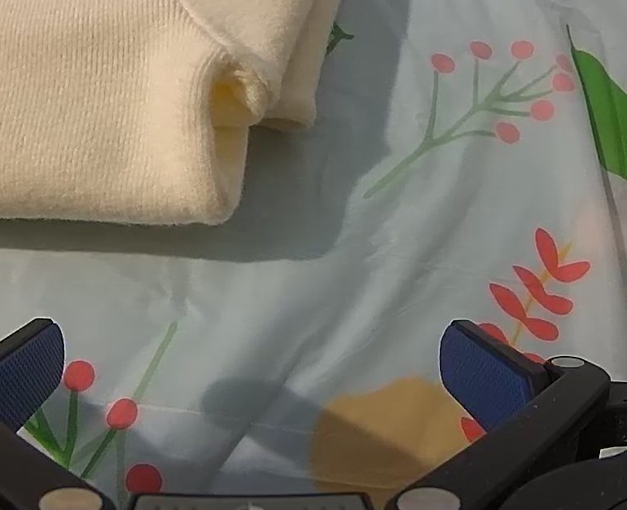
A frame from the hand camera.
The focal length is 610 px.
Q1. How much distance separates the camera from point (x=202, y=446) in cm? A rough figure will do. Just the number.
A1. 19

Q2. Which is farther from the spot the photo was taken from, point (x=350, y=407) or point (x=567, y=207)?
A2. point (x=567, y=207)

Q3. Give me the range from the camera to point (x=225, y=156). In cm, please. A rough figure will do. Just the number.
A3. 20

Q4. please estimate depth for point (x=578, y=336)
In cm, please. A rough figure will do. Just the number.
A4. 22

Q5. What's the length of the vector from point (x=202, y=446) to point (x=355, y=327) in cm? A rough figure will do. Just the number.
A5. 7

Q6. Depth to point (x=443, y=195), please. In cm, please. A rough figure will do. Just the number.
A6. 25

